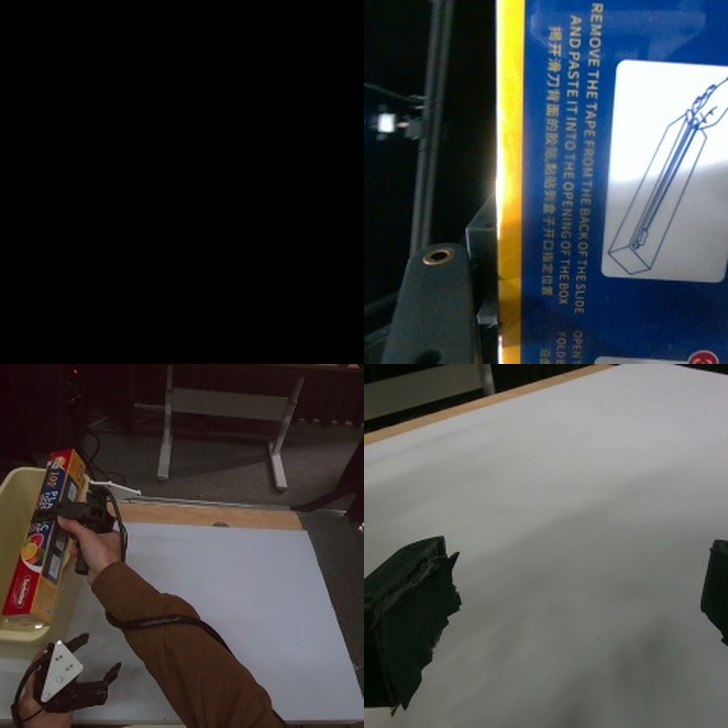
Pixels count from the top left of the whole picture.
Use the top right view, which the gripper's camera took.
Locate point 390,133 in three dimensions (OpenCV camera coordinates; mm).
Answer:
(-380, -118, 864)

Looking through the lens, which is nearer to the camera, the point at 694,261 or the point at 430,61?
the point at 694,261

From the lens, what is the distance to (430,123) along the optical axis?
848 millimetres

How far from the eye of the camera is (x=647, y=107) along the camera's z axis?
0.063 metres

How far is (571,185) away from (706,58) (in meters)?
0.036

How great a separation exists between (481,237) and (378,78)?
88.5 centimetres

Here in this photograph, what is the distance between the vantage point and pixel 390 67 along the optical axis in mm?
837

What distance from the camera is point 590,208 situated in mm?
69

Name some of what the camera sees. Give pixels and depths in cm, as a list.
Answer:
- box (659,189): 6.6 cm

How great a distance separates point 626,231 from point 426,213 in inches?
35.15

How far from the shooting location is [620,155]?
0.215 ft

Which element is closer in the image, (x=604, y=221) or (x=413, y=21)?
(x=604, y=221)

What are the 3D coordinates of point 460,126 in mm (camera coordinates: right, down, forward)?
(-218, -143, 884)

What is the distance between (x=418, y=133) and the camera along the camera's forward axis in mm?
846

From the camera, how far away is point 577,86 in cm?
6.4

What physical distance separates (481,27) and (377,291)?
0.742m

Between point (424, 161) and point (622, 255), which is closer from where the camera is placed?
point (622, 255)

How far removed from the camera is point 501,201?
71 millimetres
